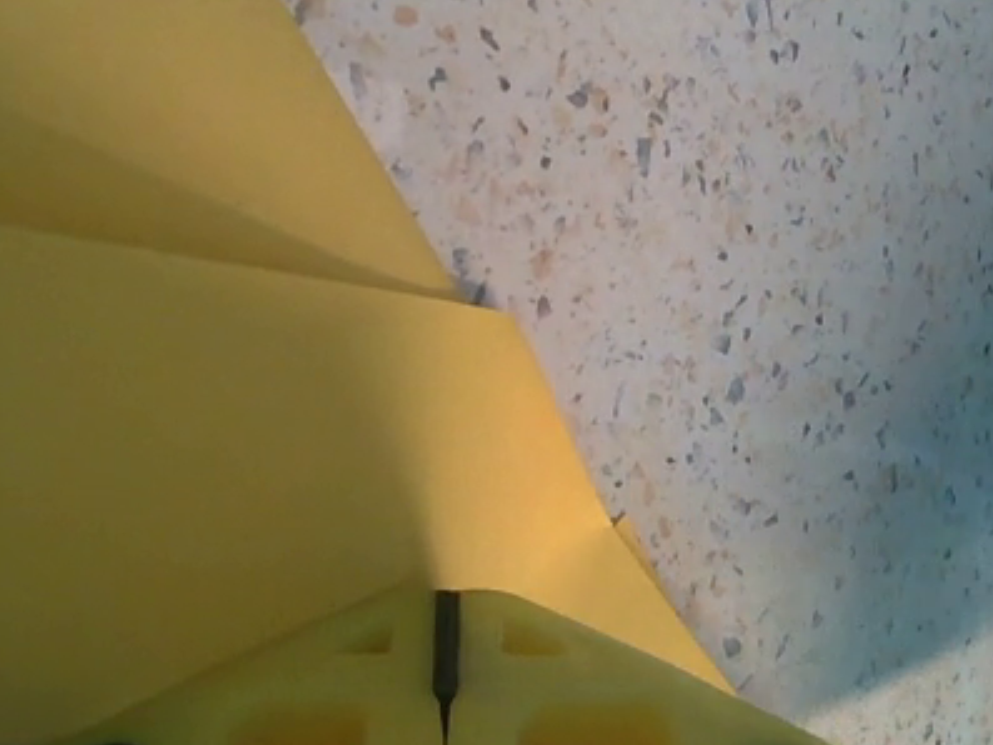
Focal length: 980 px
Looking at the image, is the creased paper at (13, 391) situated on the gripper's left or right?
A: left
B: right
A: left
Looking at the wrist feed, should the fingers be moved up or down to point at the creased paper at (13, 391)?
A: down
B: up
B: up
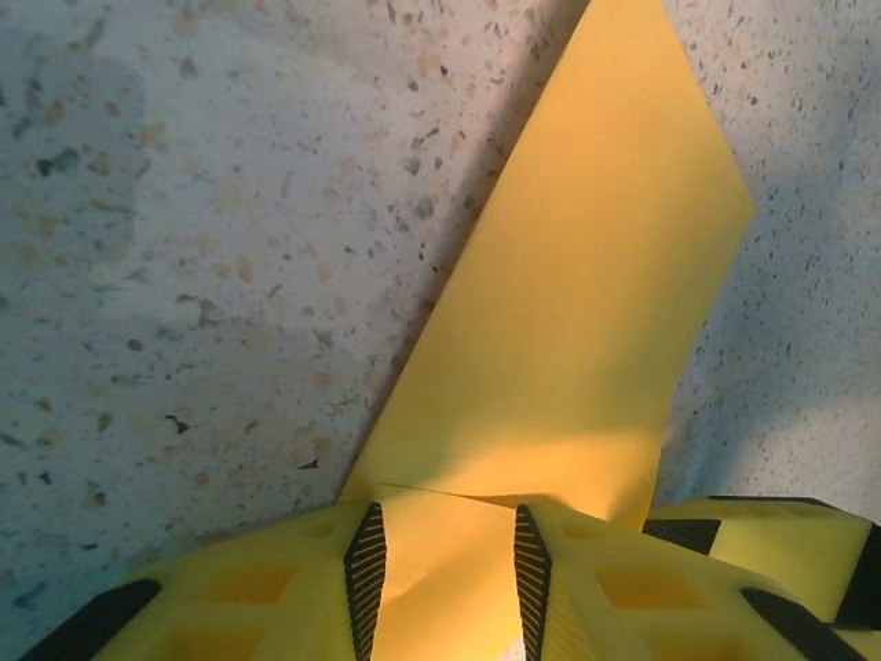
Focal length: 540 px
Looking at the image, is the paper at (578, 303) situated on the gripper's left or right?
A: left
B: right
B: right
Looking at the wrist feed, should the fingers be moved up or down to point at the paper at (578, 303)?
A: down
B: up
B: up
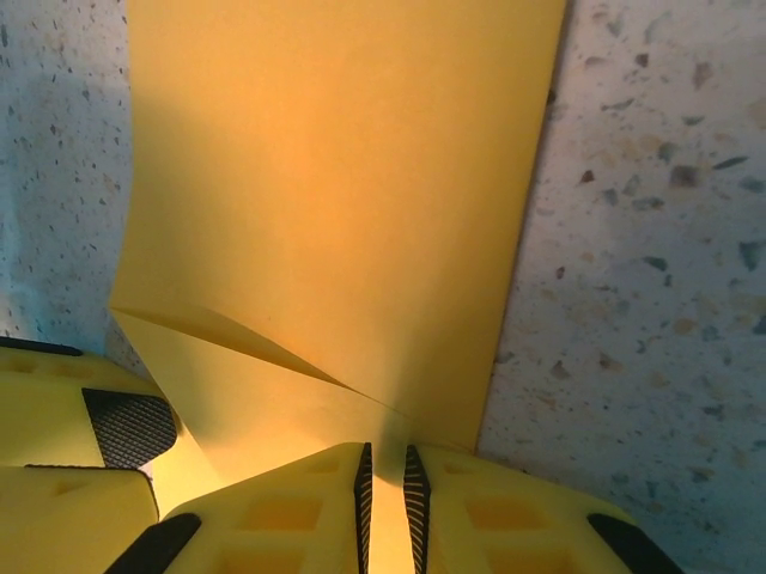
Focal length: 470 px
Looking at the image, is the sheet at (336, 179) situated on the gripper's left or right?
A: left
B: right
A: left
Looking at the wrist feed, should the fingers be moved up or down to point at the sheet at (336, 179)?
A: up
B: down
A: up
